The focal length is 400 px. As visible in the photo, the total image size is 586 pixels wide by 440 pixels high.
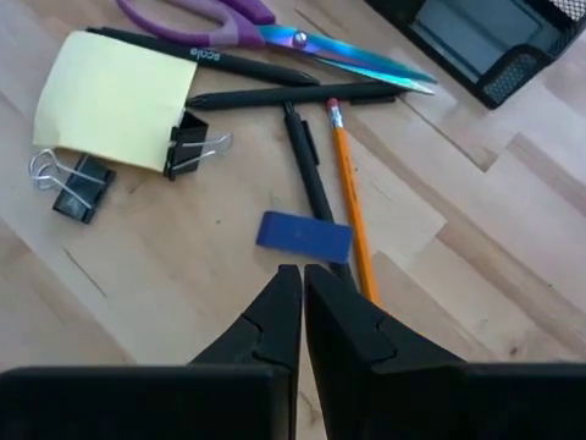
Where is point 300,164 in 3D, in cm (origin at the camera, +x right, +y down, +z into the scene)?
(0.4, -3.3, 23.5)

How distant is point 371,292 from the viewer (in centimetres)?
22.4

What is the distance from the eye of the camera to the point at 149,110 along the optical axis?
0.221 meters

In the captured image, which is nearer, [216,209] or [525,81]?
[216,209]

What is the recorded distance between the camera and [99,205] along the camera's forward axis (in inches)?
8.30

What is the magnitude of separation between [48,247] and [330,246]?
0.491ft

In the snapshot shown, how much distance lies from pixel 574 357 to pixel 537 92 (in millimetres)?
176

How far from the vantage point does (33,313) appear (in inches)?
7.59

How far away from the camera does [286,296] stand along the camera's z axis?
0.273 feet

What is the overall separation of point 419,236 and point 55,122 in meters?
0.215

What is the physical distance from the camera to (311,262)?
22.6 centimetres

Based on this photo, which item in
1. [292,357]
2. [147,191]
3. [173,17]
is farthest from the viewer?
[173,17]

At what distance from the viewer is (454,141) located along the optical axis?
262mm

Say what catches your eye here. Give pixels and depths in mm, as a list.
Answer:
- small purple block (304, 236): 216 mm

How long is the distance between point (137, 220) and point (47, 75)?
0.346 feet

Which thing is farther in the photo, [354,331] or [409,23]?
[409,23]

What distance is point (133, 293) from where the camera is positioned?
204 mm

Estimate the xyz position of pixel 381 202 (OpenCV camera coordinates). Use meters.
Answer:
(0.053, -0.011, 0.242)
